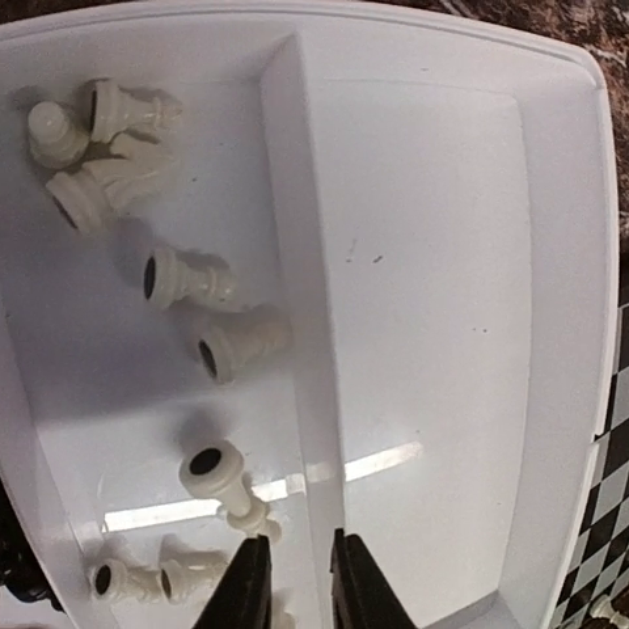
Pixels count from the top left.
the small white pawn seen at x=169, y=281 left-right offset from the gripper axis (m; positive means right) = -0.032
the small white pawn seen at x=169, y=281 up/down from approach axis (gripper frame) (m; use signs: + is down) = -0.052
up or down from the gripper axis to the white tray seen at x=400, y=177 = up
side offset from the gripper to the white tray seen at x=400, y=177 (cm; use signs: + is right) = +3.1
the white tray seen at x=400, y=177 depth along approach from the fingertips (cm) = 7.6
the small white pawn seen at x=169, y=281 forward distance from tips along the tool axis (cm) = 3.7
